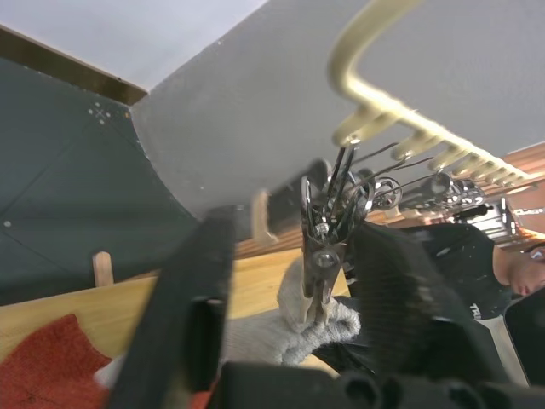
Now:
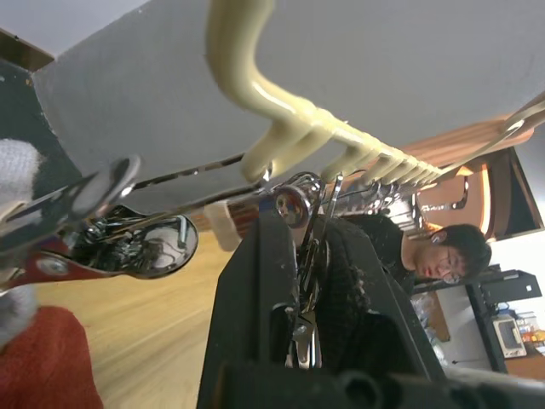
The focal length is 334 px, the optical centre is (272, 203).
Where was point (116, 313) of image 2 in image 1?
hidden
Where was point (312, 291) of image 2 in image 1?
on the gripper
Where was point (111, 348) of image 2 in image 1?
hidden
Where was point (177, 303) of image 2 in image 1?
hidden
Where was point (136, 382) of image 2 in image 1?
hidden
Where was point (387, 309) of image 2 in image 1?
on the gripper
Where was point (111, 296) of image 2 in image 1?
hidden
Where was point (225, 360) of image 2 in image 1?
on the gripper
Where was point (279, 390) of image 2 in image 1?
on the gripper
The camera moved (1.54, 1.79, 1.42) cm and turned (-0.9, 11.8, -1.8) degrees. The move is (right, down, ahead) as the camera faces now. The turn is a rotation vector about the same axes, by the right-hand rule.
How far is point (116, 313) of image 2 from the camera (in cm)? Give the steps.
Same point in image 1: hidden, so can't triangulate
Estimated depth ≈ 30.6 cm
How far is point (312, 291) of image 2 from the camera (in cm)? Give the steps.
Same point in image 1: it moves with the camera, so can't triangulate
Estimated depth ≈ 8.0 cm
